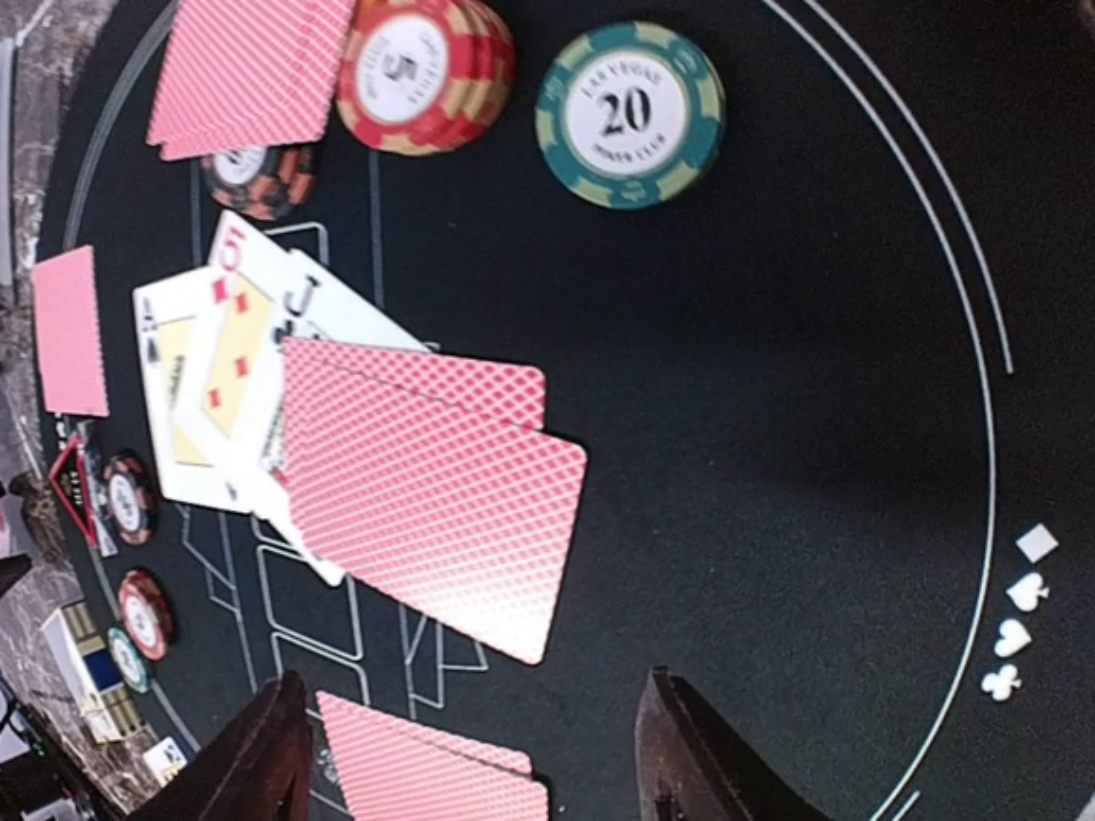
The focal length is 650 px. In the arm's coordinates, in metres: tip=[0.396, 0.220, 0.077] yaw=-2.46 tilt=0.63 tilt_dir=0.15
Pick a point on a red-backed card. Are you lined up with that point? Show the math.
Red-backed card: at (445, 504)
Spot straight below the gripper: (615, 573)
Error right in the picture ≈ -0.047 m
Error up in the picture ≈ 0.010 m
Picture right, in the arm's axes = (cos(yaw), sin(yaw)) = (cos(-2.46), sin(-2.46)) = (-0.777, -0.630)
Picture up, in the arm's axes = (-sin(yaw), cos(yaw)) = (0.630, -0.777)
Move = error right * picture right + error up * picture up = -0.047 * (-0.777, -0.630) + 0.010 * (0.630, -0.777) = (0.043, 0.022) m
New position = tip + move = (0.396, 0.220) + (0.043, 0.022) = (0.439, 0.242) m
Distance to move = sqrt(0.043^2 + 0.022^2) = 0.048 m
Lined up (within 0.02 m)? 0.048 >= 0.02, so no
